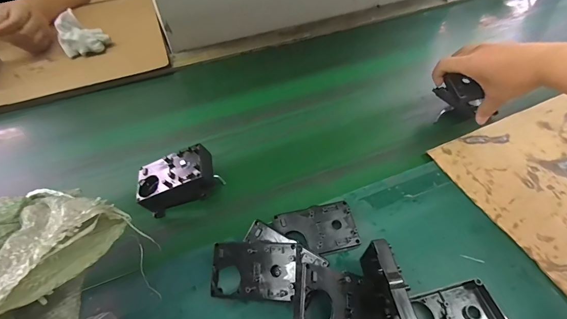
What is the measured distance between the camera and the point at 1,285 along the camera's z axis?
177mm

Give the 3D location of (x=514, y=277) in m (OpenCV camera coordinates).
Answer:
(0.275, 0.141, 0.381)

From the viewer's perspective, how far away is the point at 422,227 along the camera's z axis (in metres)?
0.422

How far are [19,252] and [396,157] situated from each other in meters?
0.478

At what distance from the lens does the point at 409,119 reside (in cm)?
56.2

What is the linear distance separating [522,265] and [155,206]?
1.563ft

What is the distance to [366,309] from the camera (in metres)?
0.349

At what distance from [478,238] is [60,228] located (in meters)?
0.451

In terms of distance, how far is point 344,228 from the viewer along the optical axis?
0.396m

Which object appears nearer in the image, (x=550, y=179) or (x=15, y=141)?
(x=550, y=179)

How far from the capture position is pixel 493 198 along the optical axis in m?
0.440

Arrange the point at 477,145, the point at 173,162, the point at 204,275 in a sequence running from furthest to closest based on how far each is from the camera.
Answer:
the point at 477,145 > the point at 173,162 > the point at 204,275

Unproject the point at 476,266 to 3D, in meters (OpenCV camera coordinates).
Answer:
(0.235, 0.130, 0.389)

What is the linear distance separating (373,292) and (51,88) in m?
0.708

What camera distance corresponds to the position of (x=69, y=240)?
193mm

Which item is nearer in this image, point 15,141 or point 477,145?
point 477,145

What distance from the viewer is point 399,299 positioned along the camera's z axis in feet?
1.011

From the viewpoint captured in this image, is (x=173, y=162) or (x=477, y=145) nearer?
(x=173, y=162)

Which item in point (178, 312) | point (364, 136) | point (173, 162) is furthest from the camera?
point (364, 136)

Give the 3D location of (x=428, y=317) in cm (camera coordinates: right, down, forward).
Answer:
(15.6, 17.0, 34.4)

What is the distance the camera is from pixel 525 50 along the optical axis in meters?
0.398

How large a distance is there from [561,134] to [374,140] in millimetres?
289

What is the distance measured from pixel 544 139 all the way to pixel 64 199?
641 mm
